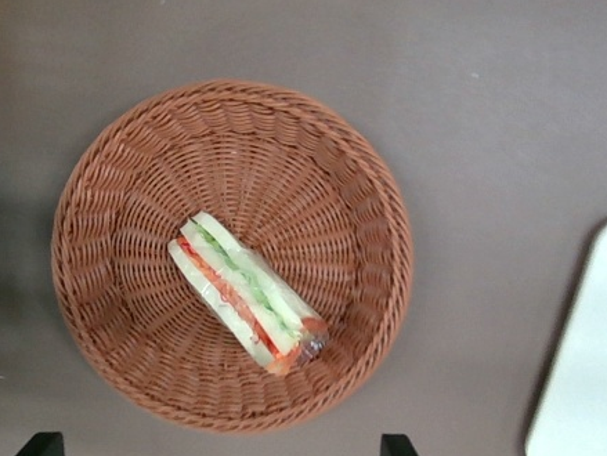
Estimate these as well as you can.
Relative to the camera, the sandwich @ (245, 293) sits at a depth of 39.2cm.
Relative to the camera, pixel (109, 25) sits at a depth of 45.1cm.
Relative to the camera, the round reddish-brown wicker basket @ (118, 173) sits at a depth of 43.9cm.
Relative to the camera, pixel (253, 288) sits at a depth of 39.4cm.
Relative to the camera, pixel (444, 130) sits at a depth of 47.5cm.
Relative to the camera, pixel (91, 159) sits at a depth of 41.1cm.
